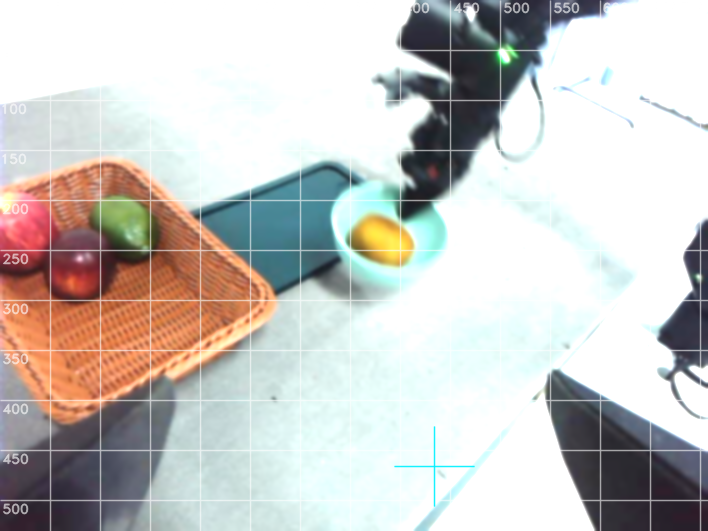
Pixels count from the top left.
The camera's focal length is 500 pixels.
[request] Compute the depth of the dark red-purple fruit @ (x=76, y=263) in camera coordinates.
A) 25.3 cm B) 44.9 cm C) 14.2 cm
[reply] B
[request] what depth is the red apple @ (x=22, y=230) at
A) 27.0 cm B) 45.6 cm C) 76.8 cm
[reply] B
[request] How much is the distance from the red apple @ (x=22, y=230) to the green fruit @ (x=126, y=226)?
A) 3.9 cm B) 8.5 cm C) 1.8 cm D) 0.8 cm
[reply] B
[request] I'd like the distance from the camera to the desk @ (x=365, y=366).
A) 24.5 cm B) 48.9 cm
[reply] B
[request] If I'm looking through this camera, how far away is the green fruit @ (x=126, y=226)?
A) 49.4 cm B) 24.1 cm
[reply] A
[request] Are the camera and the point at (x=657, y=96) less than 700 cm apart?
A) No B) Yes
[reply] B
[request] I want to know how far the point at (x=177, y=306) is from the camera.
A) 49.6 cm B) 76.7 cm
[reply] A
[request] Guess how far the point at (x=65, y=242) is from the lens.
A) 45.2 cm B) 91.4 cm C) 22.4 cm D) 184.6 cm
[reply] A
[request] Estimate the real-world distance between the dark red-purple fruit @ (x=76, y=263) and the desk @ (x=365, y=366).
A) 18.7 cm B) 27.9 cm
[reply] B
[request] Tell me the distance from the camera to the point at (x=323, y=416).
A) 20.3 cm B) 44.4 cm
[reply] B
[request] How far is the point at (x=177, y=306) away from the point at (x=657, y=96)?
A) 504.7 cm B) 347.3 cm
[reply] B
